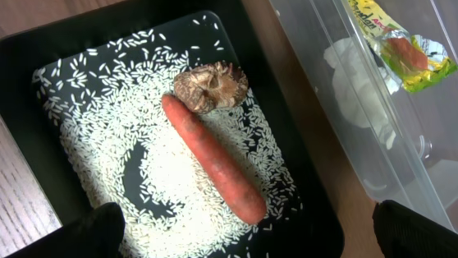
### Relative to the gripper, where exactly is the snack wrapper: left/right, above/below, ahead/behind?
Right: 5.7 in / up: 0.9 in / forward: 6.3 in

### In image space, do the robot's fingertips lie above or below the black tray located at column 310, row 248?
Above

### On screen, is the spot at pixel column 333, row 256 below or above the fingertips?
Below

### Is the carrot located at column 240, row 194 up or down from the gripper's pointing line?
Down

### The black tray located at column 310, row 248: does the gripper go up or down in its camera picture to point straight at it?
Down

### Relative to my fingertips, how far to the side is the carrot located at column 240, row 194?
Left: 0.3 in

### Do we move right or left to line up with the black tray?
Right

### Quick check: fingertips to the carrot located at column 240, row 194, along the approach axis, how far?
~4.1 in

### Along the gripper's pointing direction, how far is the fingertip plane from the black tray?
~4.4 in

